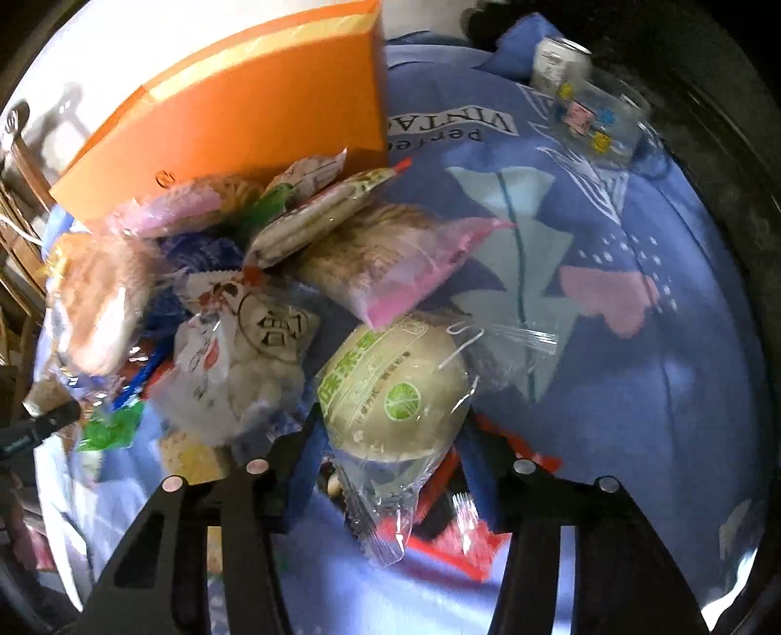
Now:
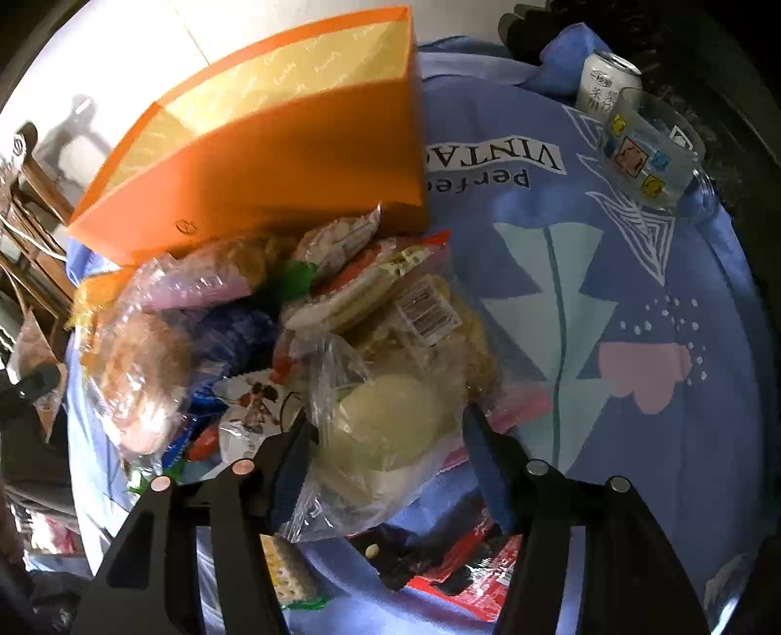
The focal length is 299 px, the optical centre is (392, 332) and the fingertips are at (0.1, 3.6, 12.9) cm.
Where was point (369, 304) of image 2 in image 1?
[337, 216]
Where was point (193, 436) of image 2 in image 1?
[150, 374]
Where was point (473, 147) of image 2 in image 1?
[432, 116]
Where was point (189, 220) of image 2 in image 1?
[168, 170]
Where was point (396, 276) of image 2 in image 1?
[362, 191]
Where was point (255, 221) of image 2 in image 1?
[227, 166]
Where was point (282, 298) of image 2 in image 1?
[250, 225]
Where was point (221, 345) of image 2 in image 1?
[187, 263]
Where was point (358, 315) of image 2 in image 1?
[326, 226]
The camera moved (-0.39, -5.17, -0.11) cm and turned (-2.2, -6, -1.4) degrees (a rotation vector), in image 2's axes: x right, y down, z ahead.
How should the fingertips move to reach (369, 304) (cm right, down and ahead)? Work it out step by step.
In image 1: (337, 216)
Lens distortion: too large to triangulate
Estimated depth ~ 13.9 cm
Right of the camera = (x - centre x) * depth / focal length = (369 - 392) * 13.9 / 299 = -1.1 cm
Down from the camera = (y - centre y) * depth / focal length = (304 - 332) * 13.9 / 299 = -1.3 cm
Offset = (right, down, depth) - fingertips = (-1.1, -1.3, 13.9) - (0.1, 3.6, 12.9) = (-1.2, -4.9, 1.0) cm
Between the fingers? no
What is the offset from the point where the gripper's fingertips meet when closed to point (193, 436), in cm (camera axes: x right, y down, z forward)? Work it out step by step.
In image 1: (150, 374)
Lens distortion: too large to triangulate
Estimated depth ~ 15.5 cm
Right of the camera ~ -13.0 cm
Down from the camera ~ 6.8 cm
Offset = (right, down, depth) - fingertips = (-13.0, 6.8, 15.5) - (0.1, 3.6, 12.9) = (-13.1, 3.2, 2.6) cm
Between the fingers? no
